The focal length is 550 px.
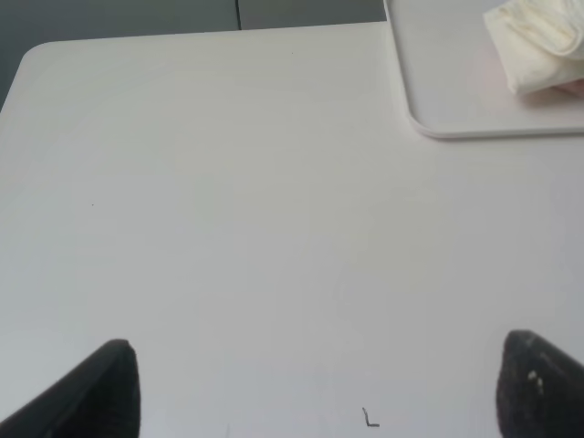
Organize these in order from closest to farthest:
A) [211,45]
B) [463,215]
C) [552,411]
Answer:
[552,411] < [463,215] < [211,45]

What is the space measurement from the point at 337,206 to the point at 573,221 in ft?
0.642

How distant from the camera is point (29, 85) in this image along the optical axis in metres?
0.598

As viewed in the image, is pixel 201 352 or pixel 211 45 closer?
pixel 201 352

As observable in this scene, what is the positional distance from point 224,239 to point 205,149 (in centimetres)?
11.1

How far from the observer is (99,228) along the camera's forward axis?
1.550 feet

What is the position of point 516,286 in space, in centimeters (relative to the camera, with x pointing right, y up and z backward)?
(17.2, -5.3, -42.8)

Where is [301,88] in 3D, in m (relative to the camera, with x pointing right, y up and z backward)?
(0.011, 0.134, -0.585)

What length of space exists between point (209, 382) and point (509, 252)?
254mm

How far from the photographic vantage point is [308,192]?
493mm

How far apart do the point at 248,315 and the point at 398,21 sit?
41.6 centimetres

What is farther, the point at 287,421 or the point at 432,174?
the point at 432,174

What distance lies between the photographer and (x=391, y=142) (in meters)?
0.530

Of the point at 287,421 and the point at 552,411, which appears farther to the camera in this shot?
the point at 287,421

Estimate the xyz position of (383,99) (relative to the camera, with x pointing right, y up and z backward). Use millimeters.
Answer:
(95, 121, -572)

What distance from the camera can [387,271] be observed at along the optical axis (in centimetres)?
43.8

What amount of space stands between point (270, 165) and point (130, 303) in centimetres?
17.8

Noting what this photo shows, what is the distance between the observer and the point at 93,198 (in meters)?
0.494

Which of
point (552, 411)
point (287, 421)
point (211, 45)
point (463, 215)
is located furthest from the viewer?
point (211, 45)

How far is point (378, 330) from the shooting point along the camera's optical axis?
0.406 meters

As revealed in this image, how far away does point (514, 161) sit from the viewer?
512mm

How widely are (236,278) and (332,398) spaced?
0.119m

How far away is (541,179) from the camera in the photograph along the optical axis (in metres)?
0.497
